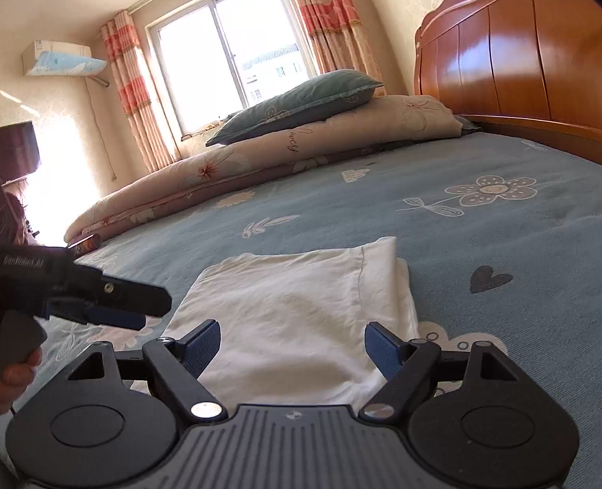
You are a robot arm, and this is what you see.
How much extra depth does the spot at pixel 329,23 have over the rolled quilt located at 263,157? A rough figure will do. I'd say 38 inches.
Depth check: which is nearer the camera, the spot at pixel 151,368 or the teal pillow located at 300,101? Closer: the spot at pixel 151,368
Would you say the spot at pixel 181,488 lies more than 0.6 inches from where the camera is? yep
What distance is the spot at pixel 468,206 from the camera at? A rough figure will do. 14 inches, roughly.
Estimate depth: the spot at pixel 226,26. A rough figure will do. Around 84 inches.
